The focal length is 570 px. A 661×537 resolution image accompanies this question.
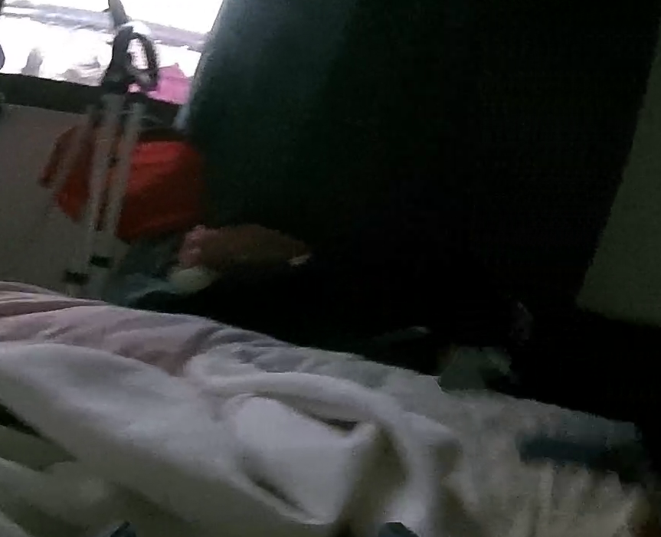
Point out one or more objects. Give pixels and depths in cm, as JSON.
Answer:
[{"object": "pale pink cover", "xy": [25, 314], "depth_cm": 55.8}]

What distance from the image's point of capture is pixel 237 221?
161.9 cm

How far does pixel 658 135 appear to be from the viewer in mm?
1791

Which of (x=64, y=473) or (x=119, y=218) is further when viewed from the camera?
(x=119, y=218)

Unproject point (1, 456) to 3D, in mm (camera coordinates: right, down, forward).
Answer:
(-204, 109, 297)

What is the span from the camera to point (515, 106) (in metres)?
1.76

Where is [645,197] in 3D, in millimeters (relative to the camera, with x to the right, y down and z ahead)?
(1117, -308, 1802)

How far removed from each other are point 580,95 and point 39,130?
175.7cm

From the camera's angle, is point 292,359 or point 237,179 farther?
point 237,179

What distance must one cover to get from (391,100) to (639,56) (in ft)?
3.48

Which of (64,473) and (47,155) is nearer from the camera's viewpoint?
(64,473)

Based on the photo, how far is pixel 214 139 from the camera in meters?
1.57

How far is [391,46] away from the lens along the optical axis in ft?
5.37

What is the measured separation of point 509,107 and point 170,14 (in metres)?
1.14

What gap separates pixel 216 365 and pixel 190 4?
5.140ft

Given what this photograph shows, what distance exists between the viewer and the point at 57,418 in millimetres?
297

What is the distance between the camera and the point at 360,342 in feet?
4.19

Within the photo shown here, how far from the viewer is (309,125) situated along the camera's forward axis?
162.4cm
